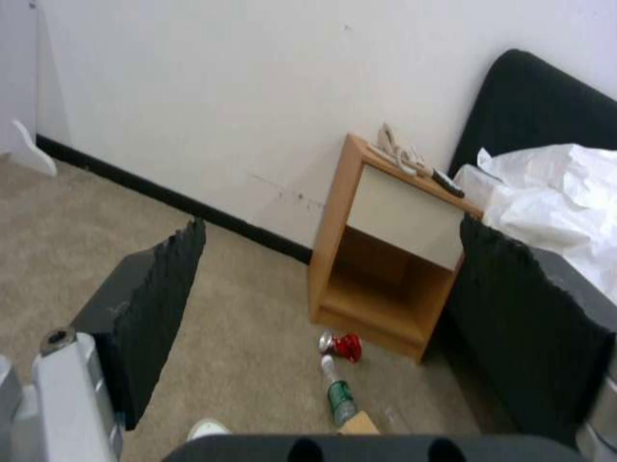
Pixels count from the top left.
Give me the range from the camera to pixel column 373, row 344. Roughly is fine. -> 104 cm.
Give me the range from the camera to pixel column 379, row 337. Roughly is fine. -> 104 cm.
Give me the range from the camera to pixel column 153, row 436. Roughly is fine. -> 57 cm.
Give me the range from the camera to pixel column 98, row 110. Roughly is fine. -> 112 cm.
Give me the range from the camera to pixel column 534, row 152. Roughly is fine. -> 103 cm.
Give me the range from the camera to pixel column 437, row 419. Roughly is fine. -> 89 cm.
